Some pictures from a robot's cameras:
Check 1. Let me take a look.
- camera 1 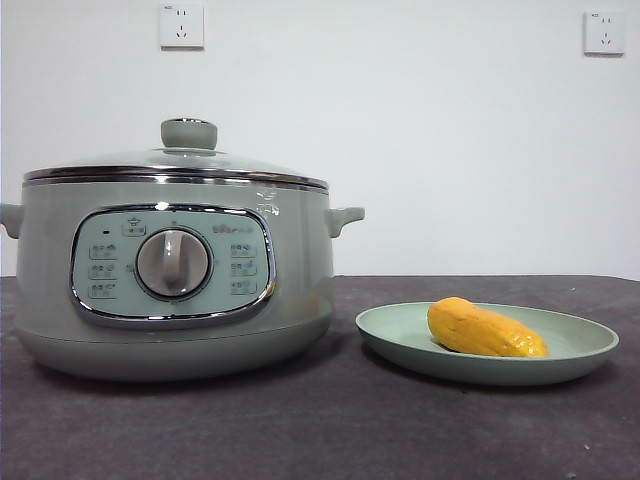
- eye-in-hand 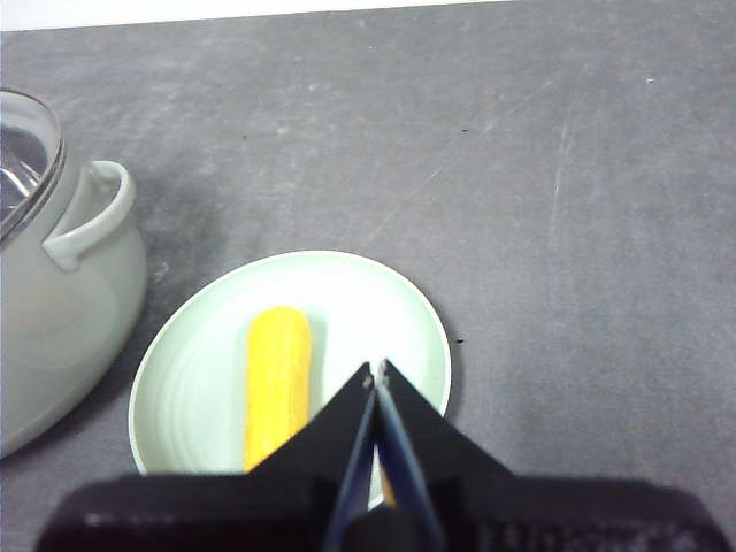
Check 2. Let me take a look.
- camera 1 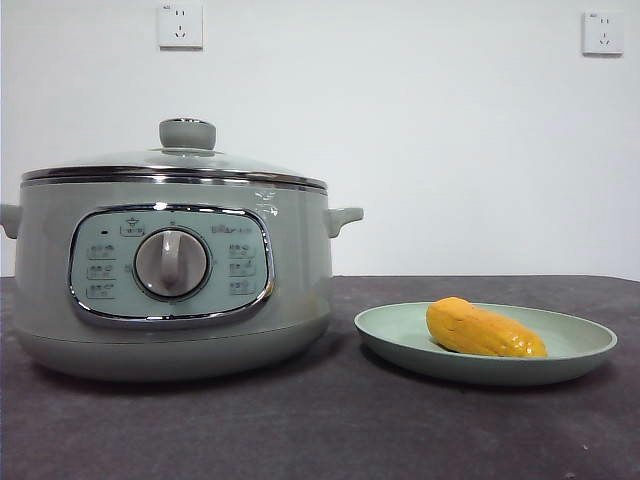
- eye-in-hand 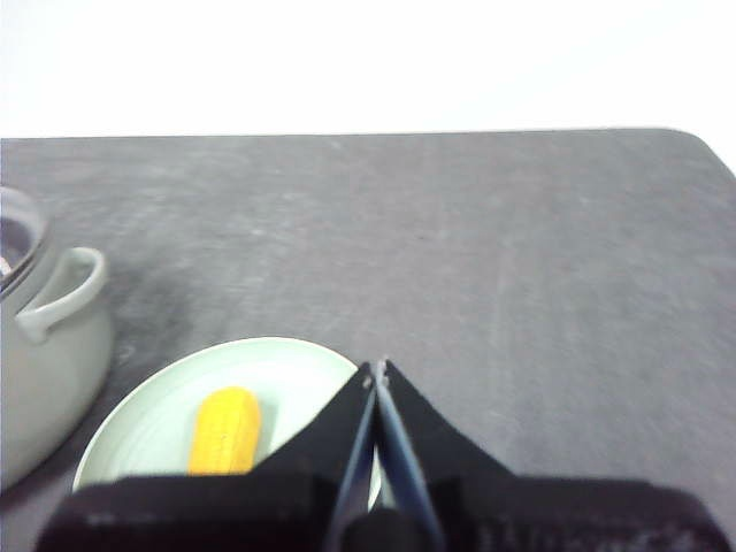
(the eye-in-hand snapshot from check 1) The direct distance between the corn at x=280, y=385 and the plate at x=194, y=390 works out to 79 millimeters.
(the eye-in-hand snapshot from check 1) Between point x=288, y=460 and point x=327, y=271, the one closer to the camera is point x=288, y=460.
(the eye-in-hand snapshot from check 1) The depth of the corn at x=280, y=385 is 303 millimeters.
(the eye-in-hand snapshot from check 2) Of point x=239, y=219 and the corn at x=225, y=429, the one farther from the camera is point x=239, y=219.
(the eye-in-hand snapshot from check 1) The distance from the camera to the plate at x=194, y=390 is 347 millimeters.
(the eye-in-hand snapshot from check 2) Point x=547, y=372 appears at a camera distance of 409 millimeters.
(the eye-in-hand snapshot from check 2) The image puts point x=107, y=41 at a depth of 753 millimeters.
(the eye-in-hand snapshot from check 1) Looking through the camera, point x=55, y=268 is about 286 millimeters away.
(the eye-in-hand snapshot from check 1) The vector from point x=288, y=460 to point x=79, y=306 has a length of 275 millimeters.
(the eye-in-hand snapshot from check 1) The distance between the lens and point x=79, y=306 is 306 millimeters.
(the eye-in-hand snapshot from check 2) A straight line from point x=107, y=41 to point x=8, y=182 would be 244 millimeters long.
